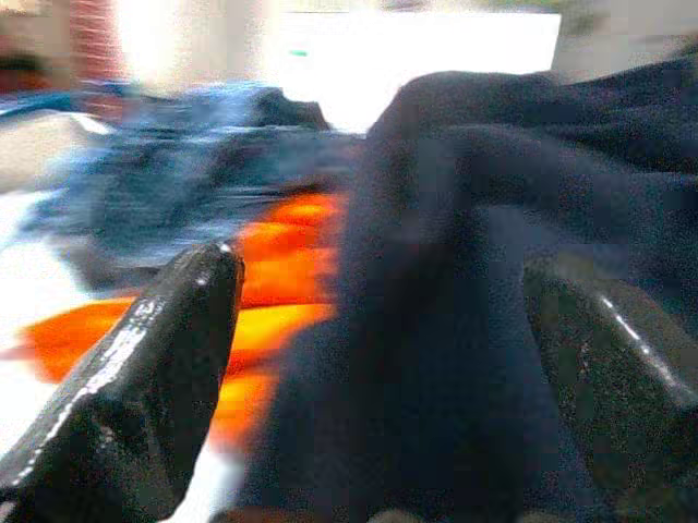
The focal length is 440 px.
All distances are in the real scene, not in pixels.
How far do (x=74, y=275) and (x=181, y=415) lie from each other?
0.805ft

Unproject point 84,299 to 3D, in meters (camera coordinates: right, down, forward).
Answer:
(-0.152, 0.023, 0.255)

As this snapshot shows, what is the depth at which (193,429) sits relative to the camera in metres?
0.074

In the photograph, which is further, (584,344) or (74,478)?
(584,344)

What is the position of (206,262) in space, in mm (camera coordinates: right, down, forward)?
(-27, 1, 84)

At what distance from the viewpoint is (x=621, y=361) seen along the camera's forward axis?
0.067m

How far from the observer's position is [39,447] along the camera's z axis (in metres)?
0.052

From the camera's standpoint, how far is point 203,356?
0.076m

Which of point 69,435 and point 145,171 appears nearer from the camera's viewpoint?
point 69,435

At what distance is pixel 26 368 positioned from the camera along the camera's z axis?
197 millimetres

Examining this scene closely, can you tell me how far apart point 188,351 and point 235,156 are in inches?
8.02

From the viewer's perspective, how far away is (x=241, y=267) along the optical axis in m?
0.102

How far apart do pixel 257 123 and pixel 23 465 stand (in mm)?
243

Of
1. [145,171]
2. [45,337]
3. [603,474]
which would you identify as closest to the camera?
[603,474]

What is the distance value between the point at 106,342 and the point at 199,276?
0.064 feet

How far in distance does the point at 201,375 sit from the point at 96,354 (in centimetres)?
1.8

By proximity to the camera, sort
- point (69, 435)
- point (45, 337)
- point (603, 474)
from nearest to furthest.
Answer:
point (69, 435) → point (603, 474) → point (45, 337)

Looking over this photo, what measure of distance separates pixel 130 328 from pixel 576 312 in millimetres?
74

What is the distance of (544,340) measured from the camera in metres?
0.093

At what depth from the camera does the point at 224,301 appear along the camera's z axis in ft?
0.289

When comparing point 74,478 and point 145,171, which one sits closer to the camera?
point 74,478

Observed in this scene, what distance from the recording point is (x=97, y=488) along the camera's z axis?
5.6 centimetres

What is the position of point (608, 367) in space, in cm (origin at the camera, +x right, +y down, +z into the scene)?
(4.1, 1.7, 7.1)
